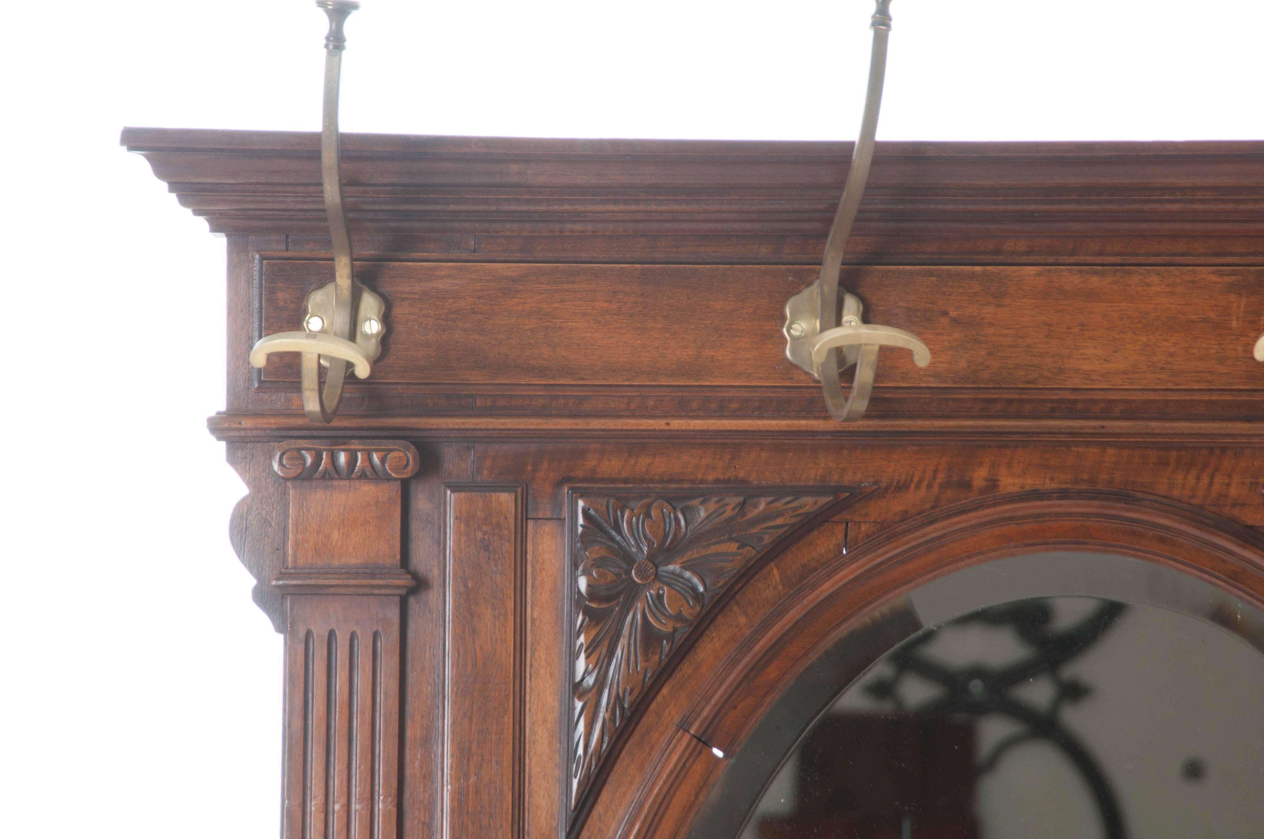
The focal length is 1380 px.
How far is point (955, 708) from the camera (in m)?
0.876
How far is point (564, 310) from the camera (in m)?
0.847
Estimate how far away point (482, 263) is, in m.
0.844
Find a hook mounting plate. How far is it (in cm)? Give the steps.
Position in the image: (809, 329)
Opposite edges: (798, 367), (839, 290)
Size in the image = √((839 − 798)² + (367 − 290)²) = 87 px
Real size ≈ 5.4 cm
Distance from the camera = focal length × real size ÷ size in the image = 1380 × 5.4 ÷ 87 = 85.7 cm
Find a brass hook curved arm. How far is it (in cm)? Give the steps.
Position in the image: (311, 349)
Opposite edges: (256, 344), (367, 355)
Size in the image = √((367 − 256)² + (355 − 344)²) = 112 px
Real size ≈ 6.3 cm
Distance from the camera = focal length × real size ÷ size in the image = 1380 × 6.3 ÷ 112 = 77.6 cm
